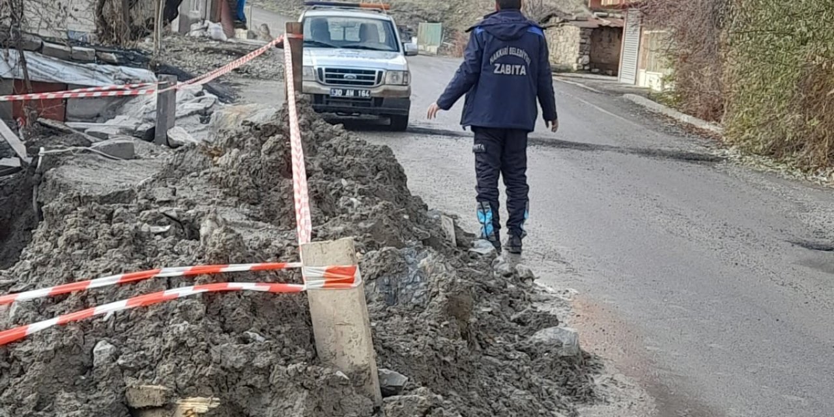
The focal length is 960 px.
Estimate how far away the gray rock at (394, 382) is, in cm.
387.1
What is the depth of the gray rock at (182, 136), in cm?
971.1
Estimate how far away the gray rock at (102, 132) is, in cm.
944.5
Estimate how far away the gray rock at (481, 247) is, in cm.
728.1
